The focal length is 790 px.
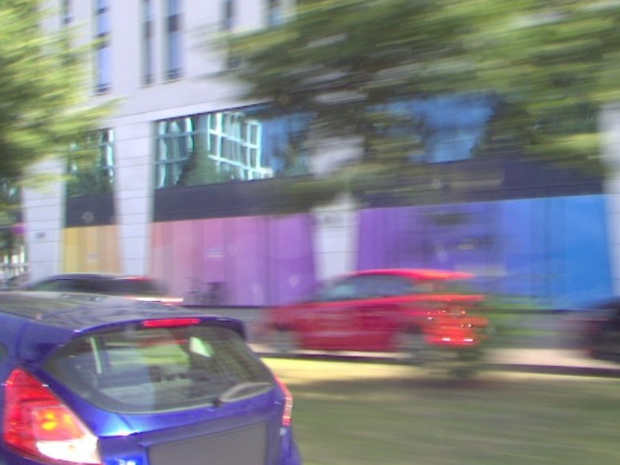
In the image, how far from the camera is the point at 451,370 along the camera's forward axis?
29.0ft

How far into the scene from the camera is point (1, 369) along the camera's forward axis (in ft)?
10.9

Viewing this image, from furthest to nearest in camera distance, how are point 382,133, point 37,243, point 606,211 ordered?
1. point 37,243
2. point 606,211
3. point 382,133

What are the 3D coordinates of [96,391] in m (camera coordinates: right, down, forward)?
(-0.70, 0.50, 2.64)

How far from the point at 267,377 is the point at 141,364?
0.58 metres

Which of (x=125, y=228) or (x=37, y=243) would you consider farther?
(x=37, y=243)

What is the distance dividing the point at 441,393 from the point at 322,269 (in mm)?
17473

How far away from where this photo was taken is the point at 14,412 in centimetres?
327

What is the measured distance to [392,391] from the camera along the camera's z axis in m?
9.02

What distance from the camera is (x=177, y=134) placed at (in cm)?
3045

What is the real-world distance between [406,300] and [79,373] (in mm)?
9111

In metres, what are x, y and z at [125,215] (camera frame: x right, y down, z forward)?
(-7.16, -0.62, 31.83)

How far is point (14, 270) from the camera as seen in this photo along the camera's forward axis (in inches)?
1430

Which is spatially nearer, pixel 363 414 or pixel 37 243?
pixel 363 414

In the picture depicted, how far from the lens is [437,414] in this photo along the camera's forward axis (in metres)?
7.83

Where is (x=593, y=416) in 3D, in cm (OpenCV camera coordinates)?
(275, 171, 739)

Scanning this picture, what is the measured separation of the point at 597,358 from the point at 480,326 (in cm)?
240

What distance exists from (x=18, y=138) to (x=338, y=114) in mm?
7642

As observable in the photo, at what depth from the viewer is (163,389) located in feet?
8.69

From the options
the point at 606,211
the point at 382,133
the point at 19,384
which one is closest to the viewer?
the point at 19,384

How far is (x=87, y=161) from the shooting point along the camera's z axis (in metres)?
16.2

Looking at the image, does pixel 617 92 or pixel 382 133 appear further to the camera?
pixel 382 133

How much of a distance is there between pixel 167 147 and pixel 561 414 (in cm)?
2497
